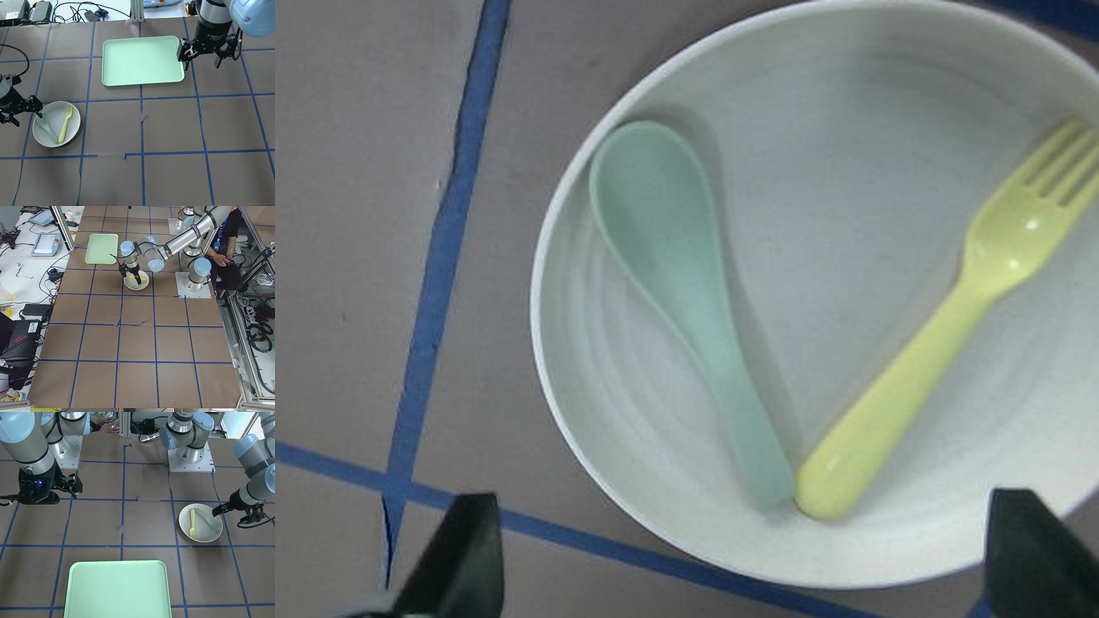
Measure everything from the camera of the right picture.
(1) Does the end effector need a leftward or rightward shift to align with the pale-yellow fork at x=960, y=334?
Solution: Right
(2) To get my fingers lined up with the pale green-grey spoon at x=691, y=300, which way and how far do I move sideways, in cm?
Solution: Left 1 centimeter
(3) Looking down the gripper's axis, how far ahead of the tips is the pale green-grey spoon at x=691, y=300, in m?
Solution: 0.11 meters
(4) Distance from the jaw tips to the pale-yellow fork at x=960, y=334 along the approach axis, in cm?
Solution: 11 centimeters
